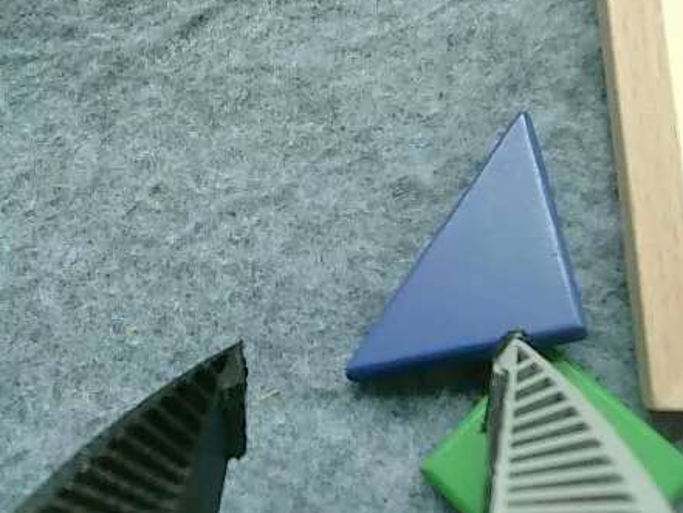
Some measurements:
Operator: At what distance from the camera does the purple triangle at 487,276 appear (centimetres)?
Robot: 13.8
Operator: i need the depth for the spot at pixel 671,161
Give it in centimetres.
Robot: 14.0
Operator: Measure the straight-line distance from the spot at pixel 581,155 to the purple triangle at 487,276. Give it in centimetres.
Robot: 3.6
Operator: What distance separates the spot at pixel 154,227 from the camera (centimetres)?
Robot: 16.5
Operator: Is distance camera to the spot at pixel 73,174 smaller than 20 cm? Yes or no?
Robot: yes
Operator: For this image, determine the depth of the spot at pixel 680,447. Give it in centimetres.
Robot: 13.8
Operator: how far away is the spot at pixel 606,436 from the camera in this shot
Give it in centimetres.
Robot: 9.0
